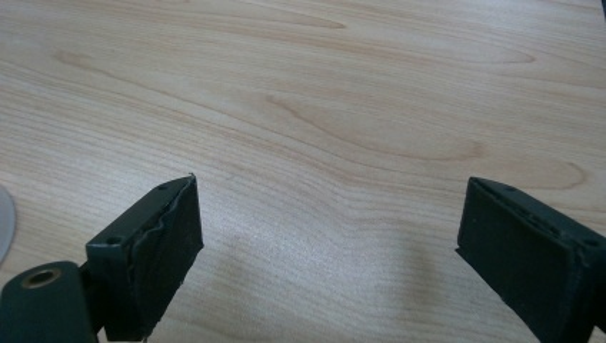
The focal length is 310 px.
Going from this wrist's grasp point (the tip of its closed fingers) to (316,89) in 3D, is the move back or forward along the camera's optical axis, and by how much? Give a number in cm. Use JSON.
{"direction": "forward", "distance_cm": 3.7}

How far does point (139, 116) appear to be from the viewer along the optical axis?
14.3 centimetres

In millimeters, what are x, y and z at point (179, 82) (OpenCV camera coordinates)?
(-60, -43, 151)

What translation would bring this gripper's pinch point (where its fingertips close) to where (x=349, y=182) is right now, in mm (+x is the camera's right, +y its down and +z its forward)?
(10, -2, 16)

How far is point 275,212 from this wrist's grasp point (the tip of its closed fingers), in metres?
0.024

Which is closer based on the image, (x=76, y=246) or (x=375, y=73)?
(x=76, y=246)

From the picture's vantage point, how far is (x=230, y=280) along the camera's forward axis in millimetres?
111

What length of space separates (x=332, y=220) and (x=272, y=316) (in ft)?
0.133

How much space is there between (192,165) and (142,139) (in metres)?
0.028

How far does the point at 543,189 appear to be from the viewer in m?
0.127

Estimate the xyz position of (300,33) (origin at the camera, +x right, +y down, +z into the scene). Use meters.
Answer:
(-0.001, -0.073, 0.165)

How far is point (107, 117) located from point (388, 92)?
0.131 m

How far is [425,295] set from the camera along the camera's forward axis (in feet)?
0.358

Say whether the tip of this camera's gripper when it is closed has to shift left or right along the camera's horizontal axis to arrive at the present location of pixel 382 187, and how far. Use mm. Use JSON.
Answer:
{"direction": "right", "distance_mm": 24}

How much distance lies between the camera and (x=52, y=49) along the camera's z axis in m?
0.162

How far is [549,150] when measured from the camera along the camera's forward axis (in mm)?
135

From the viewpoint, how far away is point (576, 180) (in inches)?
5.08

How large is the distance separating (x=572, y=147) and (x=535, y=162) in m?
0.020

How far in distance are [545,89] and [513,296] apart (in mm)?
123

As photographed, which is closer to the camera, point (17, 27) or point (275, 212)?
point (275, 212)

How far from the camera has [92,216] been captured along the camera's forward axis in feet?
0.399

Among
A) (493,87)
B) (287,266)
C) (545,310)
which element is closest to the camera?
(545,310)

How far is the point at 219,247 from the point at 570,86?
7.11 inches

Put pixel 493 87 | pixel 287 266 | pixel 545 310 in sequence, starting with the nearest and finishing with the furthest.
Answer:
pixel 545 310 < pixel 287 266 < pixel 493 87

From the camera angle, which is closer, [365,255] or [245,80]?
[365,255]

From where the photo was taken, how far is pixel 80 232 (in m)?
0.119

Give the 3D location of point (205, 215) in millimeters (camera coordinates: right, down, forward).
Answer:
(-38, 17, 122)
